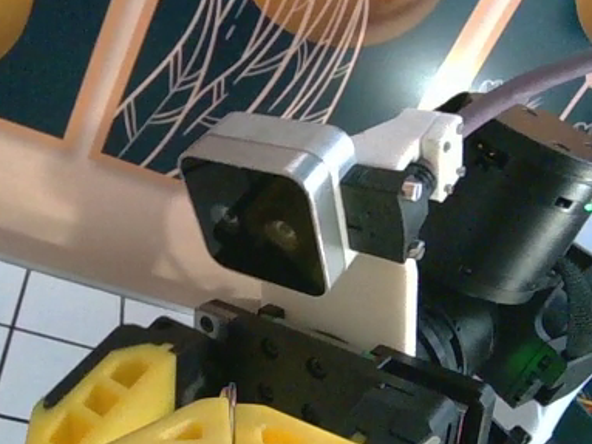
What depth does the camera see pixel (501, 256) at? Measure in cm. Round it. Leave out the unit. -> 22
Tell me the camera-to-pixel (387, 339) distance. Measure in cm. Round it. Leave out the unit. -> 18
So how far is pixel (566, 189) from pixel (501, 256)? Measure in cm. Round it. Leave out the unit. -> 3
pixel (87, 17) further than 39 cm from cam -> Yes.
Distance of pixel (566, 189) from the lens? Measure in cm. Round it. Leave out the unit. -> 21
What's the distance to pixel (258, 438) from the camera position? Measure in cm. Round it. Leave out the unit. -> 8
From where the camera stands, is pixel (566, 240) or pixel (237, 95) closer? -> pixel (566, 240)
